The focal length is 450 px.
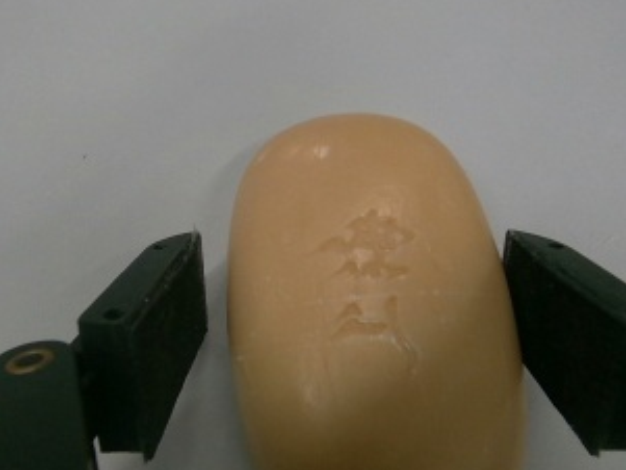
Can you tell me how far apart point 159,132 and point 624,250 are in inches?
5.08

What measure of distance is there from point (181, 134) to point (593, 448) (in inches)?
4.59

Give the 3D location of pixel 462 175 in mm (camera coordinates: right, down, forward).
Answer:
(31, -12, 93)

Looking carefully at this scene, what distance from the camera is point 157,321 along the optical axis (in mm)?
70

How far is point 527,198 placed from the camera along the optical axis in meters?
0.122

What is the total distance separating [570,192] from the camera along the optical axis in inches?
4.83

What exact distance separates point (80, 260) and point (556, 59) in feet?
0.489

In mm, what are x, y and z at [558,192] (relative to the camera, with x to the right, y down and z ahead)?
(66, -12, 123)

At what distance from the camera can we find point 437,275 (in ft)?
0.253

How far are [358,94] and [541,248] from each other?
7.2 centimetres

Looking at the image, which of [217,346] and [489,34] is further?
[489,34]

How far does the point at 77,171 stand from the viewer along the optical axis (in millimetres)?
123

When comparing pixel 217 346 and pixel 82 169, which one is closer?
pixel 217 346

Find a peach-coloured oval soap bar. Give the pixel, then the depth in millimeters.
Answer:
[364, 306], 74 millimeters

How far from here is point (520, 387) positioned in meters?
0.080

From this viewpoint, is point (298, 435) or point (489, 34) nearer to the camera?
point (298, 435)

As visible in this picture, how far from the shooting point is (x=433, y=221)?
81 mm

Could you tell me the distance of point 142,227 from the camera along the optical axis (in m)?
0.117
